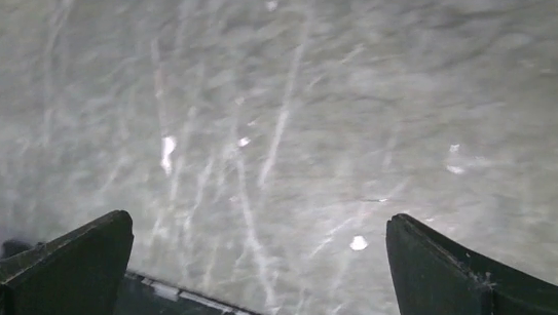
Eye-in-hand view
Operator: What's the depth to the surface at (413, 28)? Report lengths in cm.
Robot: 23.6 centimetres
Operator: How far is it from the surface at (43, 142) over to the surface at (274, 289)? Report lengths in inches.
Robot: 12.7 inches
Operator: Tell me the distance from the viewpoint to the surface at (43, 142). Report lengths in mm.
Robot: 486 millimetres
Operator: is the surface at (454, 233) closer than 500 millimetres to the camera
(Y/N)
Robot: Y
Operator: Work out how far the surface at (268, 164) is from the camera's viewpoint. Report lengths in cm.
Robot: 30.9 centimetres
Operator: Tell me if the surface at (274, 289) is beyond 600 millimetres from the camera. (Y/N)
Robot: N
